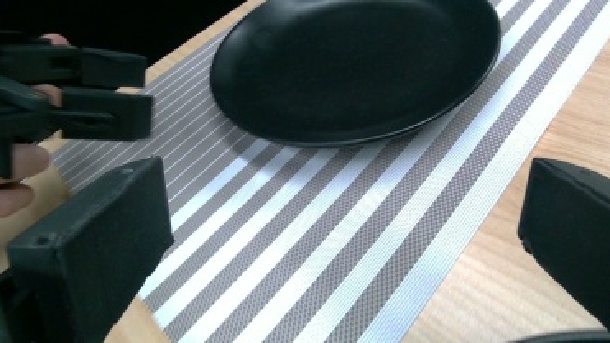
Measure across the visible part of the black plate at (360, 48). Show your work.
Actual size ≈ 20.3 cm
Edge pixels: (211, 87), (498, 25)
Size in pixels = √((498 - 211)² + (87 - 25)²) = 294 px
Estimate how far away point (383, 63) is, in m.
0.27
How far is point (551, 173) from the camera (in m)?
0.08
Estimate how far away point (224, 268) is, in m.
0.20
